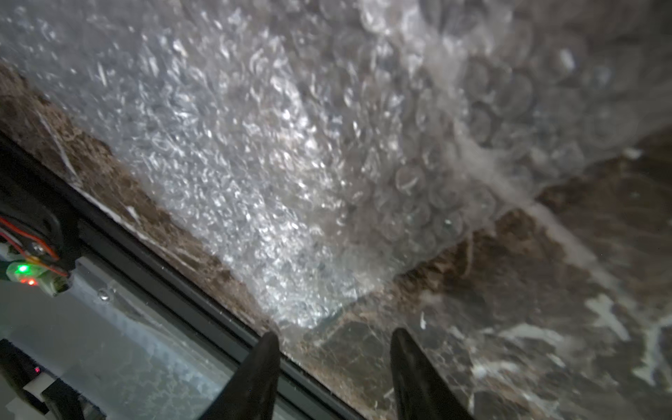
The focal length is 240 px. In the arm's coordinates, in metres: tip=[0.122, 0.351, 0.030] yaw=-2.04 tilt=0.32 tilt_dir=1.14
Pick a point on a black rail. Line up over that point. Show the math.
Black rail: at (170, 276)
Spot straight below the gripper: (349, 302)
Gap right in the picture ≈ -0.119 m
Gap up in the picture ≈ -0.018 m (measured parallel to the ground, though from here the point appears above the landing spot)
Picture right, in the arm's axes = (cos(yaw), sin(yaw)) = (cos(-2.04), sin(-2.04)) = (-0.452, -0.892)
Picture up, in the arm's axes = (-sin(yaw), cos(yaw)) = (0.892, -0.452)
Move = gap right * picture right + gap up * picture up = -0.119 * (-0.452, -0.892) + (-0.018) * (0.892, -0.452) = (0.038, 0.114) m
New position = tip + move = (0.122, 0.351) + (0.038, 0.114) = (0.160, 0.465) m
Length of the move = sqrt(0.038^2 + 0.114^2) = 0.120 m
Lined up already (within 0.02 m)? 0.120 >= 0.02, so no
